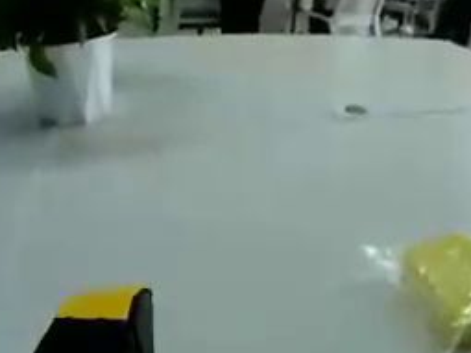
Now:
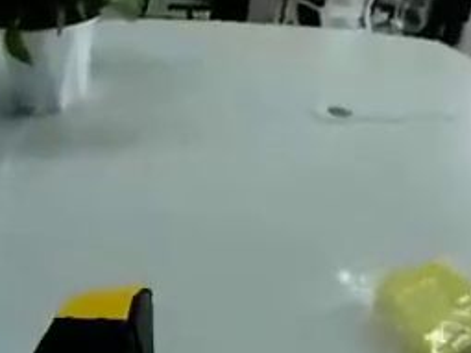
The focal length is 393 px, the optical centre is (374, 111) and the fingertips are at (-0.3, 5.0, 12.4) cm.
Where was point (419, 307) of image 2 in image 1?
[444, 275]
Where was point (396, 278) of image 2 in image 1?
[420, 249]
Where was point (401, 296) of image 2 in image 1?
[426, 266]
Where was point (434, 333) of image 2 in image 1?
[460, 300]
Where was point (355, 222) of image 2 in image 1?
[377, 206]
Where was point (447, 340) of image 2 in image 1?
out of view
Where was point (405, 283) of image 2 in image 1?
[429, 254]
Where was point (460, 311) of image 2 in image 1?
out of view
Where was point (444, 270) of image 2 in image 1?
[466, 241]
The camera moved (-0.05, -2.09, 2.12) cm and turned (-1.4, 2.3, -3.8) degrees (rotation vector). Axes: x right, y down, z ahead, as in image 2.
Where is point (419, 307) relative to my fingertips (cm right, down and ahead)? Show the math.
Match in image 1: (444, 275)
Lens distortion: too large to triangulate
Depth: about 26.0 cm
Right of the camera: about 3.3 cm
Down from the camera: about 14.3 cm
Offset = (right, down, depth) - fingertips = (3.3, 14.3, 26.0) - (-0.3, 5.0, 12.4) = (3.6, 9.3, 13.6) cm
Between the fingers? no
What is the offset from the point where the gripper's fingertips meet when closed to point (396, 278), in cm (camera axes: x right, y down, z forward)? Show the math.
Match in image 1: (420, 249)
Lens distortion: too large to triangulate
Depth: about 28.7 cm
Right of the camera: about 1.7 cm
Down from the camera: about 13.0 cm
Offset = (right, down, depth) - fingertips = (1.7, 13.0, 28.7) - (-0.3, 5.0, 12.4) = (2.0, 8.0, 16.3) cm
Between the fingers? no
